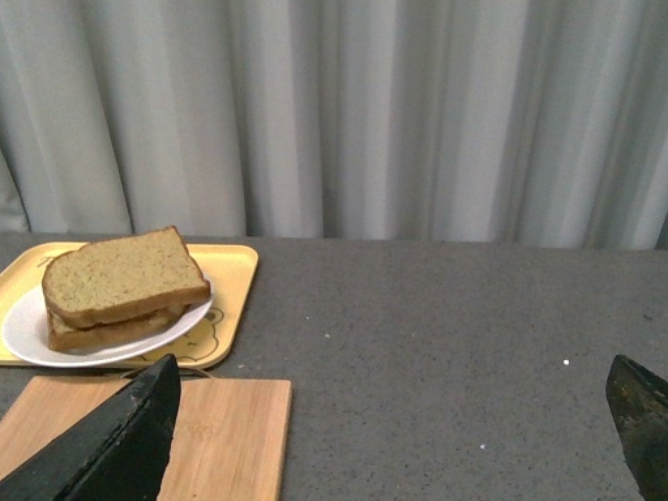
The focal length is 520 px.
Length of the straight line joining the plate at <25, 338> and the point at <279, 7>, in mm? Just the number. 444
